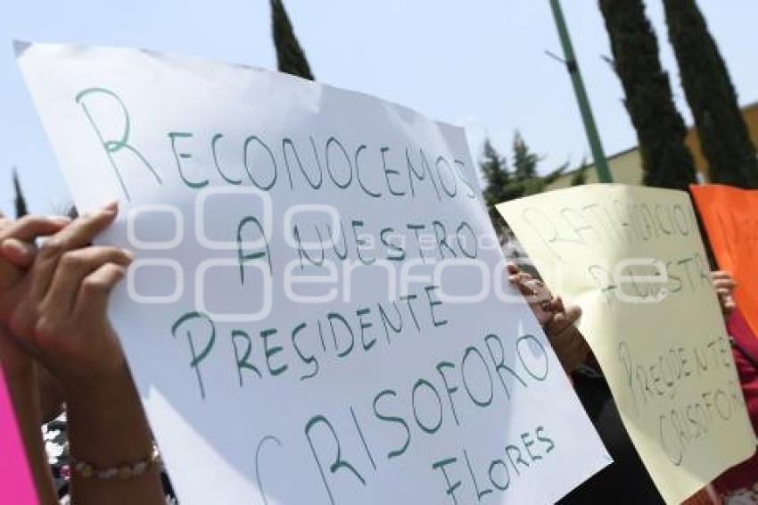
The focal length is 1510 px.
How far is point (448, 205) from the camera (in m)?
1.21
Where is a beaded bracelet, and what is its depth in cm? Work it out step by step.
Position in the image: (115, 470)
Opposite edges: (76, 472), (157, 461)
Span in the image = √((157 − 76)² + (472 − 461)²) = 82 px
Real span ≈ 6.3 cm
Distance from the camera = focal length × real span / span in the image = 1510 × 6.3 / 82 = 116.0 cm
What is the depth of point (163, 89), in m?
1.17
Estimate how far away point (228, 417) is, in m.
1.17
